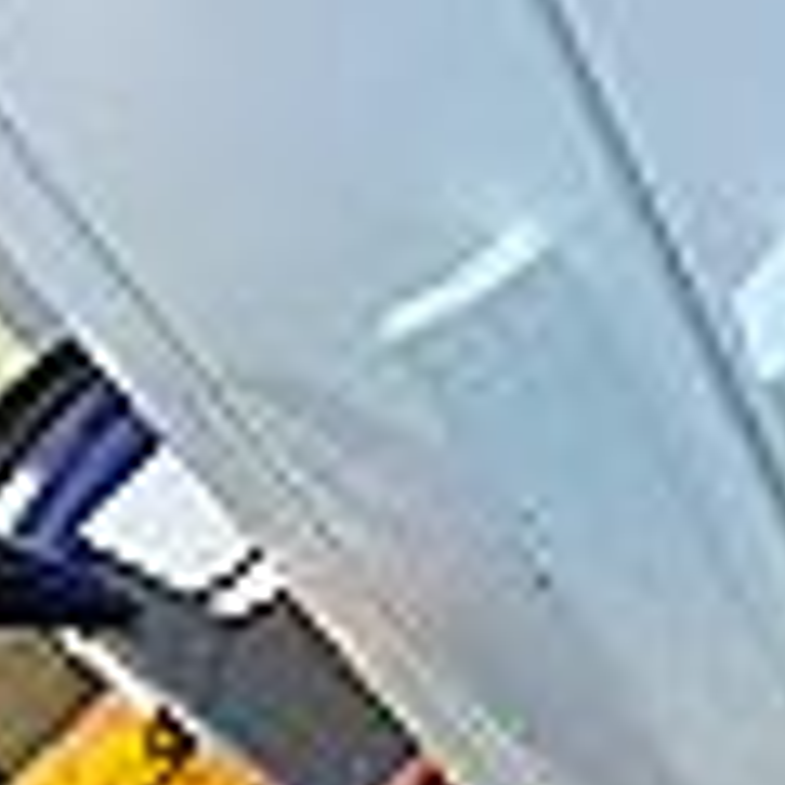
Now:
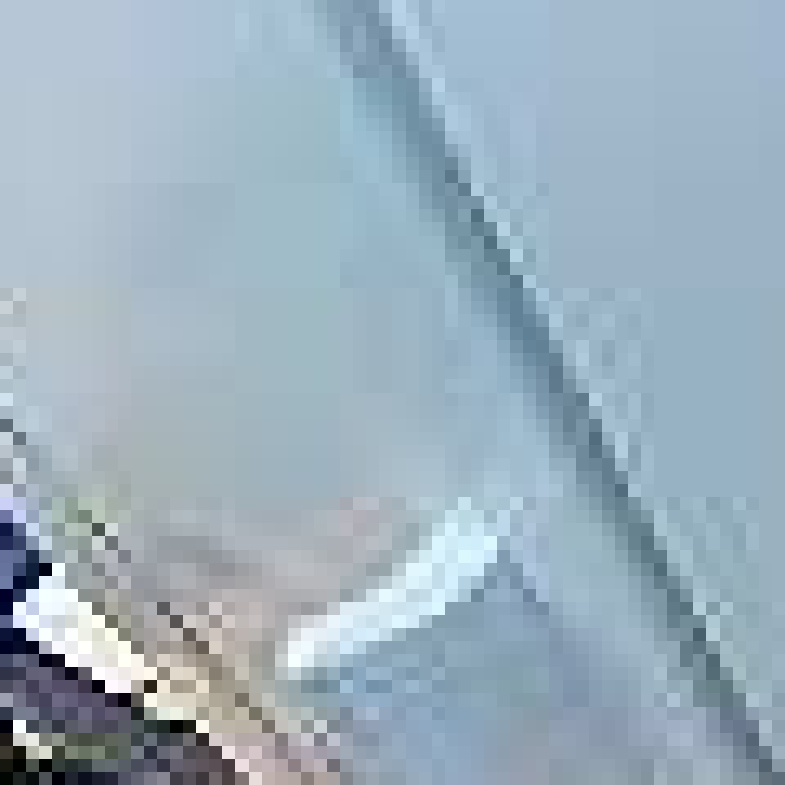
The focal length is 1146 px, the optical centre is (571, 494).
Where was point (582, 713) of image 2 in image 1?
[603, 373]
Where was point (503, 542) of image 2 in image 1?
[549, 238]
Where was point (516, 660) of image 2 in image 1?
[554, 327]
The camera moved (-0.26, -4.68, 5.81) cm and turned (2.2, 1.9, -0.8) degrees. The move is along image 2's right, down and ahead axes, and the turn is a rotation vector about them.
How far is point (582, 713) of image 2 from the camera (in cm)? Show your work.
Same point in image 1: (603, 373)
Lens distortion: small
Without the rotation = (603, 373) rotated by (-2.2, -1.9, 0.8) degrees = (566, 418)
Parallax in y = 418 - 713 = -295 px
Pixels from centre = 418 - 494 = -76 px
Depth = (focal length * move down - pixels from centre * move ahead) / parallax = (1146 * (-4.68) - (-76) * 5.81) / (-295) = (-5363.28 - (-441.56)) / (-295) = -4921.72 / (-295) = 16.7 cm
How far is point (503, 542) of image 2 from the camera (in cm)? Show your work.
Same point in image 1: (549, 238)
Lens distortion: small
Without the rotation = (549, 238) rotated by (-2.2, -1.9, 0.8) degrees = (515, 283)
Parallax in y = 283 - 542 = -259 px
Pixels from centre = 283 - 494 = -211 px
Depth = (focal length * move down - pixels from centre * move ahead) / parallax = (1146 * (-4.68) - (-211) * 5.81) / (-259) = (-5363.28 - (-1225.91)) / (-259) = -4137.37 / (-259) = 16.0 cm
